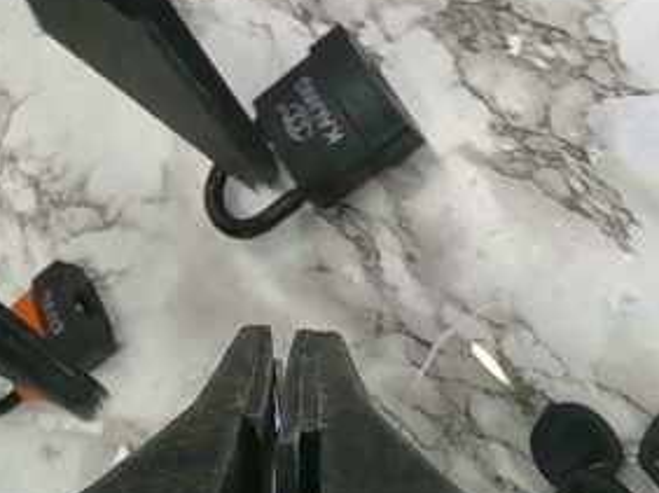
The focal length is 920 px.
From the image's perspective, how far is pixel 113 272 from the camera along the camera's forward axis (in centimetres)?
39.4

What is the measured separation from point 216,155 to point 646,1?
202mm

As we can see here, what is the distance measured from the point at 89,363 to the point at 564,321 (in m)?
0.189

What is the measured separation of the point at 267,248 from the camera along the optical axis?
366 mm

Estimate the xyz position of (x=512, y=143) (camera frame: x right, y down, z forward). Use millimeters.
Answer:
(67, -38, 336)

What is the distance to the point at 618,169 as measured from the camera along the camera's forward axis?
1.040 feet

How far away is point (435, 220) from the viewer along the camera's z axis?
0.340 metres

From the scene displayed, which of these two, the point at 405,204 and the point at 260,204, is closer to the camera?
the point at 405,204

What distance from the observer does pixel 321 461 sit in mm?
89

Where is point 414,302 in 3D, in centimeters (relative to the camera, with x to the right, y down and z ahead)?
(3.1, 2.0, 33.4)

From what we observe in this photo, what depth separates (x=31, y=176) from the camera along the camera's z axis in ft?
1.411

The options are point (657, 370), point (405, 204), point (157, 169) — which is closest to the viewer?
point (657, 370)

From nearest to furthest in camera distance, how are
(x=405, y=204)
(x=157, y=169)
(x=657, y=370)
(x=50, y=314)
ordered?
(x=657, y=370) → (x=405, y=204) → (x=50, y=314) → (x=157, y=169)

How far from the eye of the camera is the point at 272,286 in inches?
14.18

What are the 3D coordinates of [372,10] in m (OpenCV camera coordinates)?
(0.018, -0.097, 0.377)

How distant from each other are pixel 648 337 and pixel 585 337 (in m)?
0.020

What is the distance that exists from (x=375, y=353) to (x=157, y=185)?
0.418ft

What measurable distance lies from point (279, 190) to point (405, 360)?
0.090 meters

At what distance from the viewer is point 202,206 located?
0.384m

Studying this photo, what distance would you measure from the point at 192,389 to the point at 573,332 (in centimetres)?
14.8

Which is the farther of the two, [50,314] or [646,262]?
[50,314]

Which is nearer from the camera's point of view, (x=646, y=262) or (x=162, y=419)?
(x=646, y=262)

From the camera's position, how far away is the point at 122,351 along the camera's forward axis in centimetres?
38.0
